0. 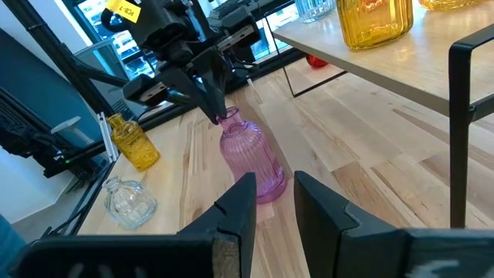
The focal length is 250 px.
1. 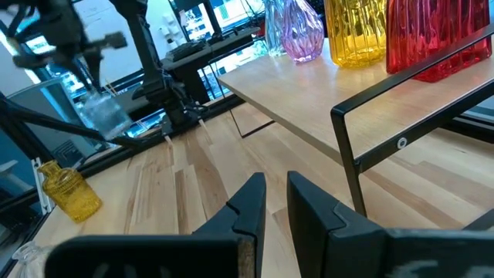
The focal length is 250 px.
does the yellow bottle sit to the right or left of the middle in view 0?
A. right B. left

B

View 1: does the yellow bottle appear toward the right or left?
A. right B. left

A

